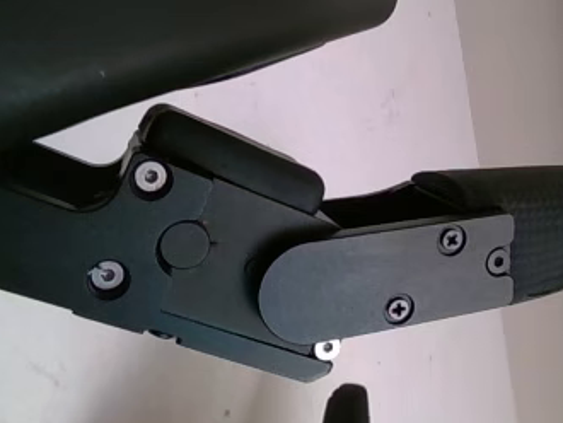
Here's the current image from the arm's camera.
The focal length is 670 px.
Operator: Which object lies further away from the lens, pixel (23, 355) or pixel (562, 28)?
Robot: Pixel (562, 28)
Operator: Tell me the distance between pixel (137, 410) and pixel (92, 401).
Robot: 2.0 centimeters
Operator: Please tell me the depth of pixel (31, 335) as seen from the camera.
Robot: 19.2 centimeters
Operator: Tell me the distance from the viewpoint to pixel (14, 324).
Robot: 18.7 centimeters
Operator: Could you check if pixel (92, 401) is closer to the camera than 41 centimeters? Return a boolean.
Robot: True
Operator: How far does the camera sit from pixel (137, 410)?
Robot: 22.7 centimeters
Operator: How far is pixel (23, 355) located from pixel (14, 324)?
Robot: 0.9 centimeters
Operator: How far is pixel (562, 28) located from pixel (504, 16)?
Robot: 4.7 centimeters
